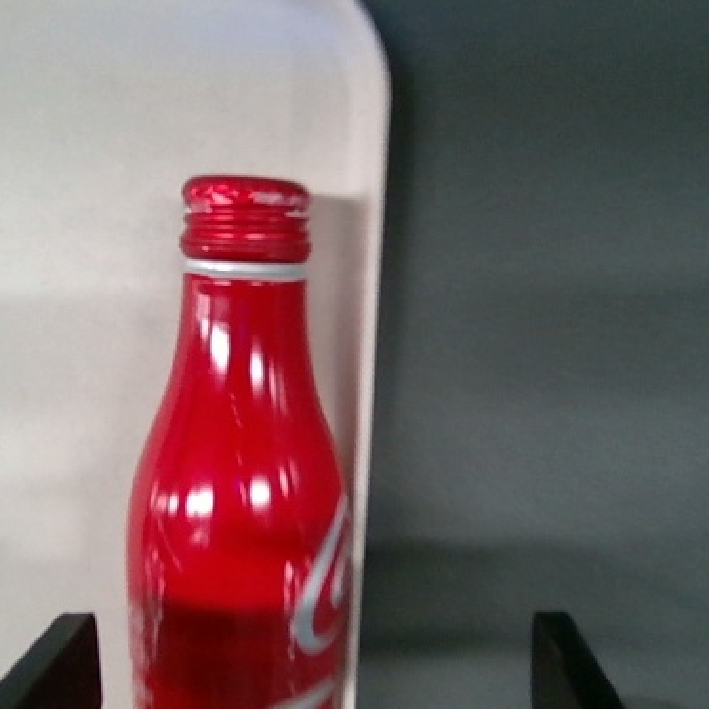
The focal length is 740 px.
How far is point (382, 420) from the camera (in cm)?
21.4
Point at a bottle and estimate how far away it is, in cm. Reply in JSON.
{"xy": [237, 507], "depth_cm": 16.7}
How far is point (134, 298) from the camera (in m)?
0.21
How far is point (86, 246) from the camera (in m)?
0.20
